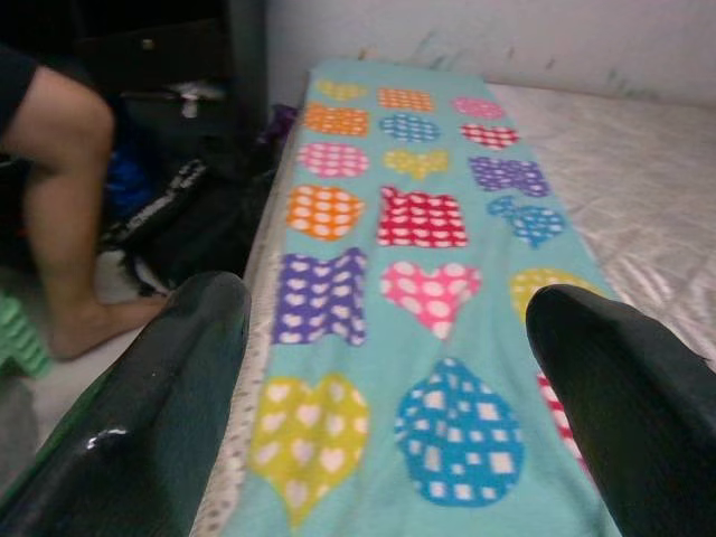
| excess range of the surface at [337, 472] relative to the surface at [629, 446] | 29.2 centimeters. |
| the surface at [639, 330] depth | 7.3 centimeters. |
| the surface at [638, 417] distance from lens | 6.7 centimeters. |
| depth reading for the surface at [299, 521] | 32.8 centimeters. |
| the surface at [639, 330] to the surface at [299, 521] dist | 32.2 centimeters. |
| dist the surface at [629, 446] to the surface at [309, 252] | 52.5 centimeters. |
